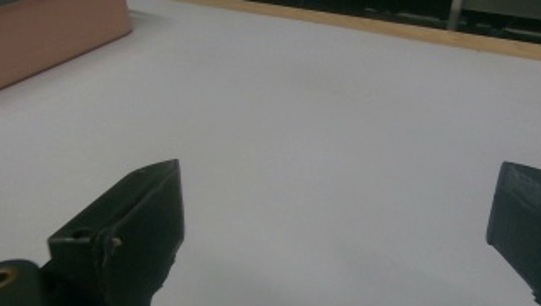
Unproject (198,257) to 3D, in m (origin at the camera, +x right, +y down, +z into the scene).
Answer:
(-0.040, 0.059, 0.210)

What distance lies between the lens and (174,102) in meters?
0.349

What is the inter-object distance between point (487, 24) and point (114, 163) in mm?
2024

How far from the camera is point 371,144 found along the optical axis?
0.273 metres

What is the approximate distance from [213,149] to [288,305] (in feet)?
0.463

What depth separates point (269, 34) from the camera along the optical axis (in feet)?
1.505

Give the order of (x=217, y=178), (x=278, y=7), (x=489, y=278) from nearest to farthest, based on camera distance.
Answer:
(x=489, y=278)
(x=217, y=178)
(x=278, y=7)

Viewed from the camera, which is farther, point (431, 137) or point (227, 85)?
point (227, 85)

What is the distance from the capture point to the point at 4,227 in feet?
0.801

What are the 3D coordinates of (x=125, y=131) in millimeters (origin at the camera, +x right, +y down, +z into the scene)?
(-120, -18, 317)

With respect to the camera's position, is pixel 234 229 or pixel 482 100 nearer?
pixel 234 229

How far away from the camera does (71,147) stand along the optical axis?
0.306 m

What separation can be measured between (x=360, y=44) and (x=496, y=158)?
218 millimetres

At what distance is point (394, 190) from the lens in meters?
0.234

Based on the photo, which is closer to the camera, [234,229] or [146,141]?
[234,229]

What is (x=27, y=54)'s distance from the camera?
15.84 inches

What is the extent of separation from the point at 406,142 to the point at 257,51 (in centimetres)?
21.9

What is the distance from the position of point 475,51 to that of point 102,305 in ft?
1.395

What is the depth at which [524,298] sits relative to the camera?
168 mm

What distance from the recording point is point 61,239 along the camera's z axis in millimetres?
61

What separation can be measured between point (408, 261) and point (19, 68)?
1.379 feet

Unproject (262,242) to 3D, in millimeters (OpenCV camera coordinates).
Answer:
(-4, 52, 213)

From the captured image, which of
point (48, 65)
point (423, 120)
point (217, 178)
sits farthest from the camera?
point (48, 65)
